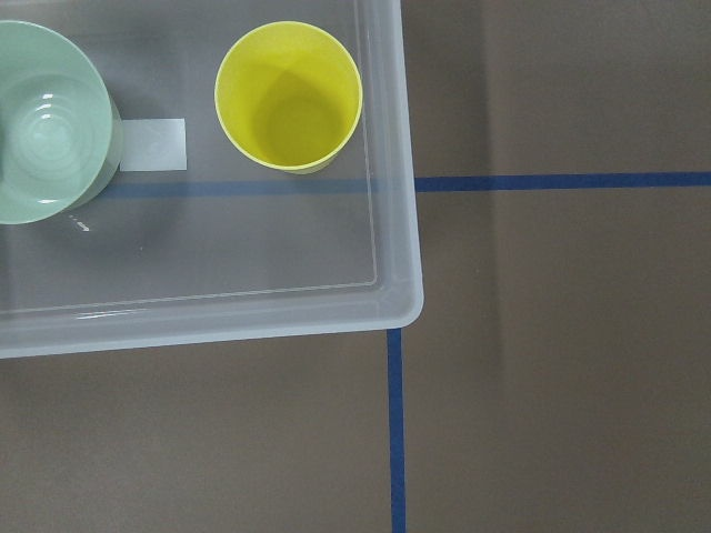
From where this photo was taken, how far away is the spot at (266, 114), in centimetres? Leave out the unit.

33.8

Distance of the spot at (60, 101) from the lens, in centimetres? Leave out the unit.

34.4

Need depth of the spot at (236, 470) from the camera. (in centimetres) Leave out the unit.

35.5

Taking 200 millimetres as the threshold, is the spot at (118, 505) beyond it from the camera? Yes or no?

yes

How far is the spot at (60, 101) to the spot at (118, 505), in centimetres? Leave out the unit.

27.7

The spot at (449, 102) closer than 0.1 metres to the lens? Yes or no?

no

